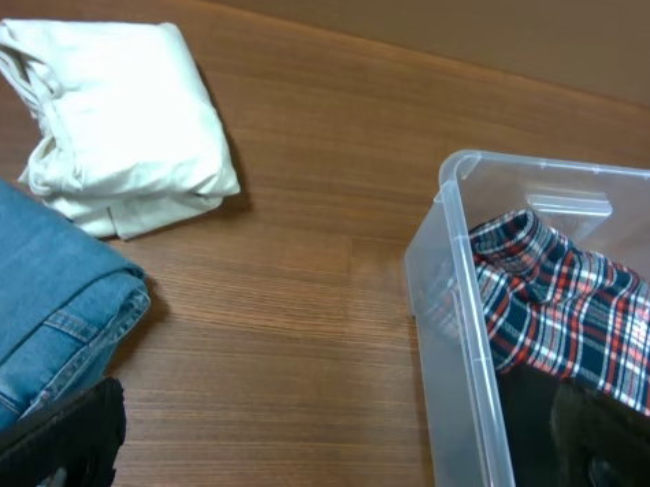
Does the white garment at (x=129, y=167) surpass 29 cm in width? No
